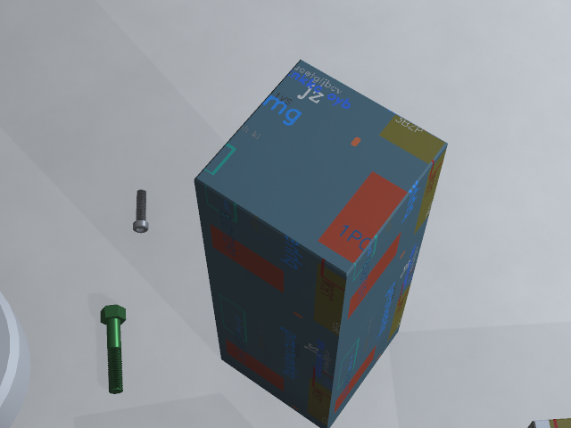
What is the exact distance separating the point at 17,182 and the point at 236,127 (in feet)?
0.461

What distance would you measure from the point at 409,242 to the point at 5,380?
0.227m

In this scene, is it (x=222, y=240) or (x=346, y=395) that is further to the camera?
(x=346, y=395)

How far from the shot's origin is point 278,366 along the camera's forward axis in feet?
1.647

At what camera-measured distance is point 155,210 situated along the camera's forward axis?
606mm

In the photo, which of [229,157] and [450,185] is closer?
[229,157]

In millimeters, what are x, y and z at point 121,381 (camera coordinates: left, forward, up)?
(90, 547, -92)

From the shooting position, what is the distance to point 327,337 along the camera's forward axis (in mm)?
428

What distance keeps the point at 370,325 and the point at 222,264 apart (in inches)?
3.20

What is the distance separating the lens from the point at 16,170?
620mm

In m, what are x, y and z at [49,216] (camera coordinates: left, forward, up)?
(0.143, 0.605, -0.001)

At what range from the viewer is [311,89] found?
0.408 meters

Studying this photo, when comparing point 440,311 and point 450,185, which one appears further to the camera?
point 450,185

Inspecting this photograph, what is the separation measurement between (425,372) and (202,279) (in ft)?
0.456

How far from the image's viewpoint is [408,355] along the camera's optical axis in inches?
22.11

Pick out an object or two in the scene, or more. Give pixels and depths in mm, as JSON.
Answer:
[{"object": "bolt", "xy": [114, 344], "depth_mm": 554}]

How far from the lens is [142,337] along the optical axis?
1.859ft

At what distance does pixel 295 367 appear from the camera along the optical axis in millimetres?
487
